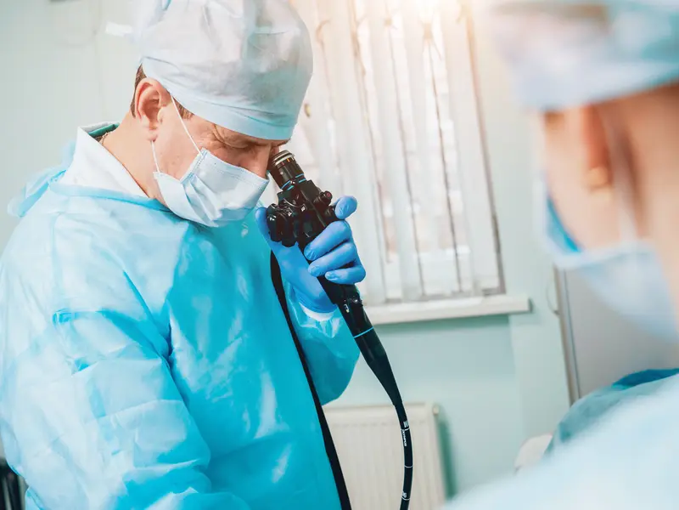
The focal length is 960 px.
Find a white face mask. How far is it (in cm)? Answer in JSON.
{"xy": [210, 189], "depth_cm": 113.9}
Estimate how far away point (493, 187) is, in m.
1.652
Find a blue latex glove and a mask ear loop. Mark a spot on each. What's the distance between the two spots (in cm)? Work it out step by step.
Blue latex glove: at (320, 257), depth ≈ 117.3 cm
Mask ear loop: at (184, 126), depth ≈ 111.1 cm
Difference in the image plane ≈ 21.7 cm
Depth difference = 117.3 - 111.1 = 6.2 cm
Straight-line distance = sqrt(difference in the image plane^2 + depth difference^2) = sqrt(21.7^2 + 6.2^2) = 22.6 cm
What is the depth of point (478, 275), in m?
1.713
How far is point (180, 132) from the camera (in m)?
1.115
